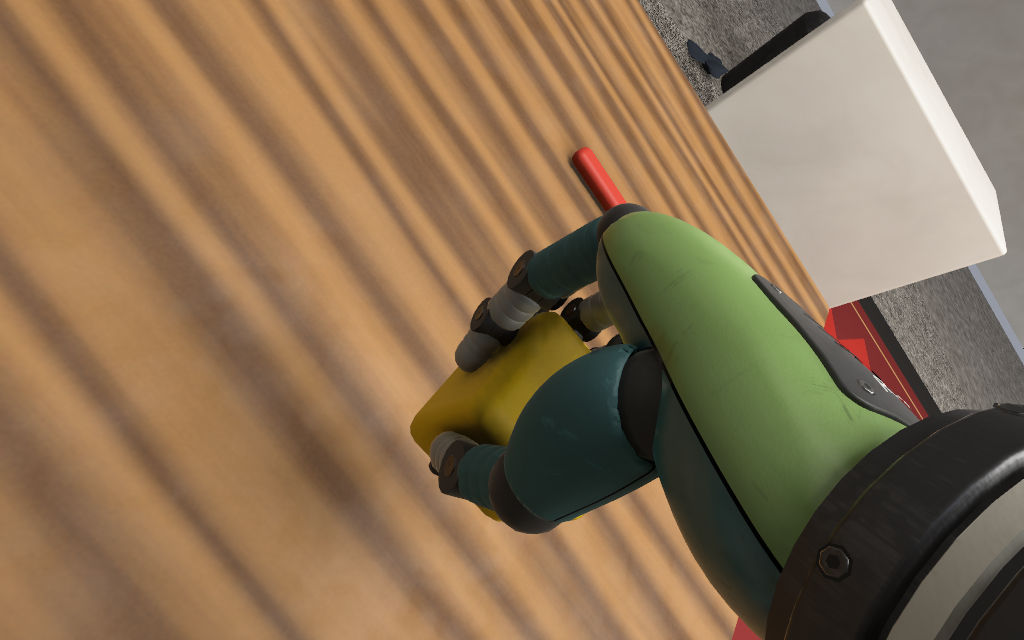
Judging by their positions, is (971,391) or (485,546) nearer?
(485,546)

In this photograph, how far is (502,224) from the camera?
1.428 ft

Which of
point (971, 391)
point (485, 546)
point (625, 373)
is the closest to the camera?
point (625, 373)

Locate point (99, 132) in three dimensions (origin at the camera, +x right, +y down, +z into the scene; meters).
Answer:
(-0.220, -0.100, 0.274)

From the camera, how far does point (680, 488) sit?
0.08 metres

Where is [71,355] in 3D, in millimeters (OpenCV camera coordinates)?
(-205, 16, 238)

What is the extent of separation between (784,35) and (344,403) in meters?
3.21

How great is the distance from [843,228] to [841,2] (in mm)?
5522

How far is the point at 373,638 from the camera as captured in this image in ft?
0.91

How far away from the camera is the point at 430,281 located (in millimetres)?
373

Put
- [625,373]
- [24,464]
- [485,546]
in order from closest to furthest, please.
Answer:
[625,373], [24,464], [485,546]

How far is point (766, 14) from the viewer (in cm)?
401.0

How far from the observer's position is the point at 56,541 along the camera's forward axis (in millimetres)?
216

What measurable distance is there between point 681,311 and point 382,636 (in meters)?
0.27

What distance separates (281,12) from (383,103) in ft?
0.29

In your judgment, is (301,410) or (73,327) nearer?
(73,327)

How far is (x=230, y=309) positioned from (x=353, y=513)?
0.13m

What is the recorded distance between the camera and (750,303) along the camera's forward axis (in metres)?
0.10

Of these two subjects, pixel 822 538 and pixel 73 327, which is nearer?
pixel 822 538

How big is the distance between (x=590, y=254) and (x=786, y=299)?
5.6 centimetres

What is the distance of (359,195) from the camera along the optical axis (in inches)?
14.13

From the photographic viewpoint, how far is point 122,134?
28.0cm

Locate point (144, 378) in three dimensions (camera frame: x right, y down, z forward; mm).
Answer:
(-181, 29, 252)
